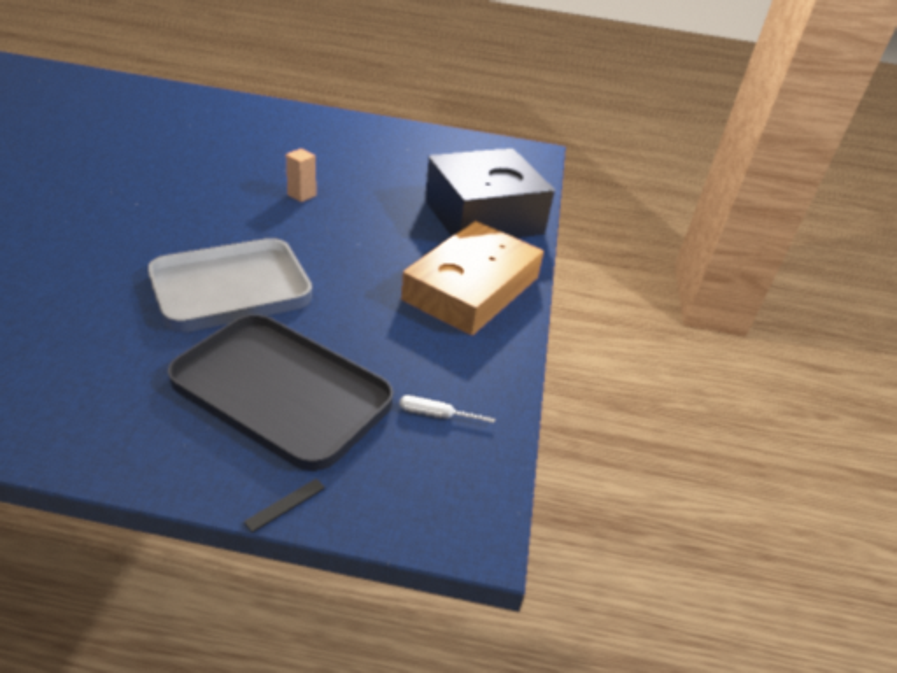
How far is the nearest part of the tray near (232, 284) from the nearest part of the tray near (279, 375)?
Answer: about 12 millimeters
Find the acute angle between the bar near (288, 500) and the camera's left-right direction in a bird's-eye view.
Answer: about 43°
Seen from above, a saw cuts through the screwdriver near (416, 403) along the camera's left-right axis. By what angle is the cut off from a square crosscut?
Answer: about 84°
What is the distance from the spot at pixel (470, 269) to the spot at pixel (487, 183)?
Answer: about 171 millimeters
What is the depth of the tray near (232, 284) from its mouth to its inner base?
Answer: about 14 millimeters
